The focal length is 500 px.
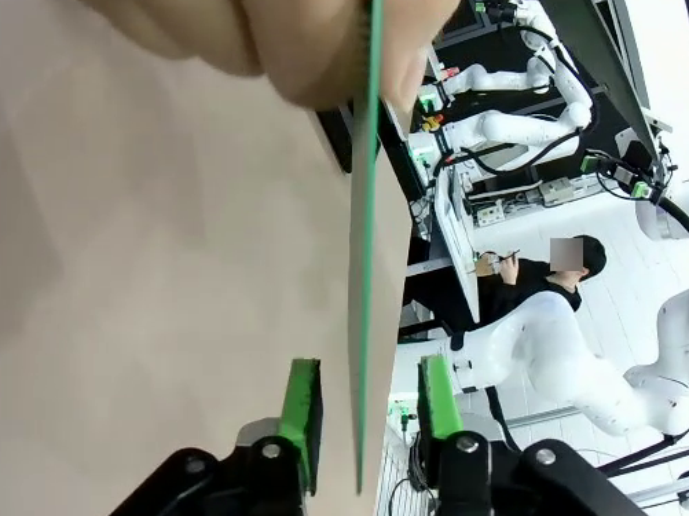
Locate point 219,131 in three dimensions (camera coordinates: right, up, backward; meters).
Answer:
(-0.103, 0.102, -0.389)

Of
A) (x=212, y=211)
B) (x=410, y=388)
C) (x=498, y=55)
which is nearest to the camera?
(x=212, y=211)

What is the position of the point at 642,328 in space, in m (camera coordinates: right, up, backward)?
(2.107, -0.508, -3.076)

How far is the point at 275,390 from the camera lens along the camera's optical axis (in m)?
0.369

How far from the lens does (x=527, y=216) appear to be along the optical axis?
4685mm

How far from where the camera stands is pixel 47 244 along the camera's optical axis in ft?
0.708

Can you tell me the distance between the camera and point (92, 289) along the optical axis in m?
0.237

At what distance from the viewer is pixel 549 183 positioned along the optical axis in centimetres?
504.5

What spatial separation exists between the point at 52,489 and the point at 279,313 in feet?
0.815

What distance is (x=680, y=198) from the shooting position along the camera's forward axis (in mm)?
737

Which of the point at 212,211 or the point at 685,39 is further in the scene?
the point at 685,39

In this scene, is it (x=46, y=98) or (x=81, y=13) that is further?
(x=81, y=13)

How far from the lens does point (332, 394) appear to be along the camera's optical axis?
1.479ft

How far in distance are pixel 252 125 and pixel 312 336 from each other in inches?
7.88

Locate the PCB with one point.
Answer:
(365, 218)

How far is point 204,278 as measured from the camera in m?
0.328

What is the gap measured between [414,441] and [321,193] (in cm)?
61.6

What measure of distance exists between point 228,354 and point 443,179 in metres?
2.042
